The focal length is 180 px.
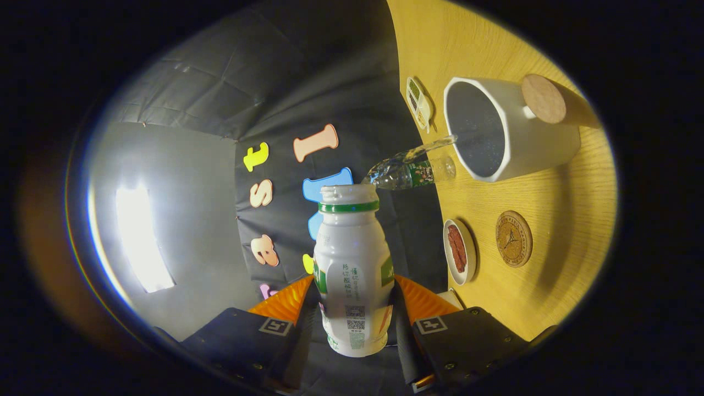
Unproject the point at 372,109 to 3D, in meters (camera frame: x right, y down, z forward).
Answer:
(0.079, -0.557, 0.800)

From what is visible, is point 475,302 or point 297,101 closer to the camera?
point 475,302

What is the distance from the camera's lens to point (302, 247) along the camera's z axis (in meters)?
0.91

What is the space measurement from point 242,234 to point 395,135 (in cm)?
121.9

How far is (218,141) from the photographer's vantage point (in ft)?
3.69

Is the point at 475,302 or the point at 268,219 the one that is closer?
the point at 475,302

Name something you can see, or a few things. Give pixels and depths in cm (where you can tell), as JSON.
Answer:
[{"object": "white cup", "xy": [512, 128]}, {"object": "cork-topped cylinder", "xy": [555, 102]}, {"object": "round cork coaster", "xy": [513, 238]}, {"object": "small white bottle", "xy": [352, 269], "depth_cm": 9.4}, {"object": "clear plastic bottle", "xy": [413, 170]}]

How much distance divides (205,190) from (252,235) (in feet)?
2.04

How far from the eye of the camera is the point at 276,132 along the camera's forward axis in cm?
98.7

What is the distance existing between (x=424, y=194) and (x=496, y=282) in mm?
554

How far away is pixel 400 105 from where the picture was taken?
2.473 ft

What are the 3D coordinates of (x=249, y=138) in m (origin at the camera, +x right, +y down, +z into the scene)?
(-0.795, -0.571, 1.092)

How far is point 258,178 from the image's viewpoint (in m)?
1.05

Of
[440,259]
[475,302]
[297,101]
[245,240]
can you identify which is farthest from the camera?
[245,240]

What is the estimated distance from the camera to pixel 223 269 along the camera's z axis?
1.09 m

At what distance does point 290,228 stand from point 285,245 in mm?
121

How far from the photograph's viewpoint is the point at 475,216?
0.29m

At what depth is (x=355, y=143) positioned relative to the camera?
0.83m
